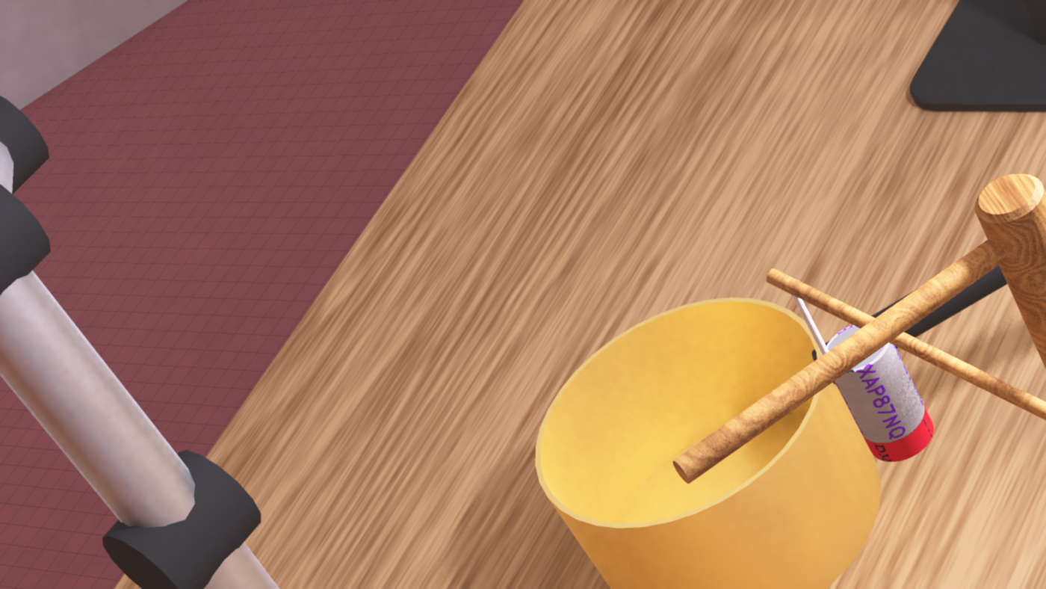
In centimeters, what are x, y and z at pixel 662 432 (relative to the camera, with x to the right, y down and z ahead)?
(8.2, 8.1, 146.2)

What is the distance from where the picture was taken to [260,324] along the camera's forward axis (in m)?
3.451

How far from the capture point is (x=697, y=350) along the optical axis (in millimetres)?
1436

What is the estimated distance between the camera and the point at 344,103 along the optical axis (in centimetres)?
379.5

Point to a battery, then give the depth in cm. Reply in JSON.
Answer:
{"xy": [884, 404], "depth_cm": 92.8}

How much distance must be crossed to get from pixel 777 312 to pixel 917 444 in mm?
442

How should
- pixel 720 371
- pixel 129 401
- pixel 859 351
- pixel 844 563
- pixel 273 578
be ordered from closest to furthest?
pixel 859 351 < pixel 129 401 < pixel 844 563 < pixel 720 371 < pixel 273 578

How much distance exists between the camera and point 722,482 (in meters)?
1.436

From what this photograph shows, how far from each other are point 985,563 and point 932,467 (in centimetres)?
8.4

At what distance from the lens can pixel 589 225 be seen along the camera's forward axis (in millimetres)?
1688

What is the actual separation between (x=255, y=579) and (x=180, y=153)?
8.685ft

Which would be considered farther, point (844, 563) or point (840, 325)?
point (840, 325)

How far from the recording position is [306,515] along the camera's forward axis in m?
1.593

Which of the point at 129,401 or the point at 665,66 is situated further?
the point at 665,66

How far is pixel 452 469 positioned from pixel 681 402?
0.584ft

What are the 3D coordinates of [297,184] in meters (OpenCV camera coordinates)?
(-0.332, -0.163, 3.682)

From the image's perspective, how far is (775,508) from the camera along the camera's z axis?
1302mm

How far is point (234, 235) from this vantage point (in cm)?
365.5
